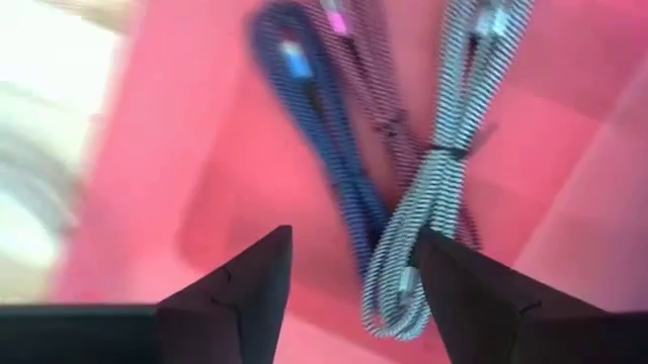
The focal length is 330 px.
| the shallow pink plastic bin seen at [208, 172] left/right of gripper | Left |
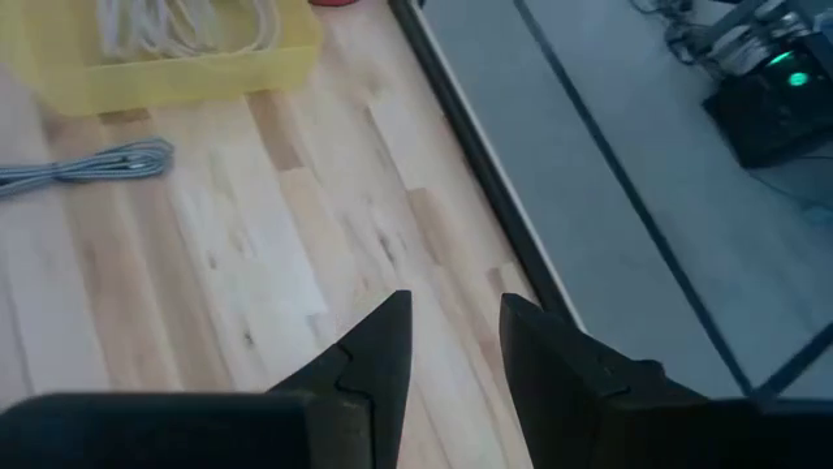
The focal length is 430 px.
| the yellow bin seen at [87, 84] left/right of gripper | Left |
